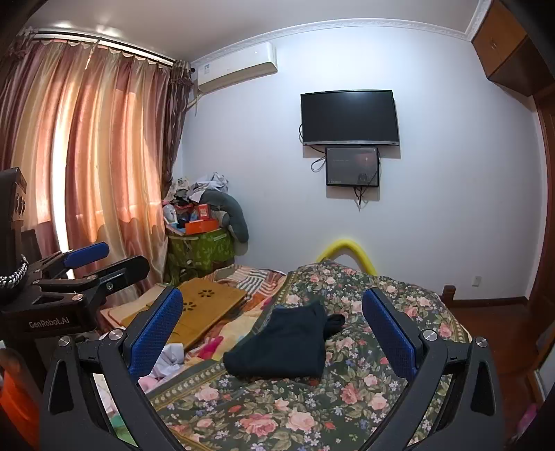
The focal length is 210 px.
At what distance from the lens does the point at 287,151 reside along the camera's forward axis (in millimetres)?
1654

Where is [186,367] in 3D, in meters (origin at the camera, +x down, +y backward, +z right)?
(0.354, -0.438, -0.220)

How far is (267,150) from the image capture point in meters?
1.717

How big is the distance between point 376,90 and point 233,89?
4.273ft

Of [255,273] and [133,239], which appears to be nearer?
[255,273]

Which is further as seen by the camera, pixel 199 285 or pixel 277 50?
pixel 277 50

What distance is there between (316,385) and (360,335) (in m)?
0.211

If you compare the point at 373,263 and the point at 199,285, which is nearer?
the point at 199,285

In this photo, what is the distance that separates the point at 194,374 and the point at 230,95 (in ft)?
7.019

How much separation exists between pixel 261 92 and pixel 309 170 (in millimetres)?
848

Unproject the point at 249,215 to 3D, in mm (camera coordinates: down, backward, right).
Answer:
(-139, -1904, -202)

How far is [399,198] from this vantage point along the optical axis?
137.7 centimetres

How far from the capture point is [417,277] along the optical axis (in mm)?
1411

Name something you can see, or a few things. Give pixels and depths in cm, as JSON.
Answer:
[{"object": "pants", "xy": [288, 347], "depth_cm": 47.1}]

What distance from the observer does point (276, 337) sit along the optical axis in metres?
0.545

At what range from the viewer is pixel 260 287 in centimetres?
112.8

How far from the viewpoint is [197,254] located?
1629 millimetres

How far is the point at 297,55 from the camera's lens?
1.410 metres
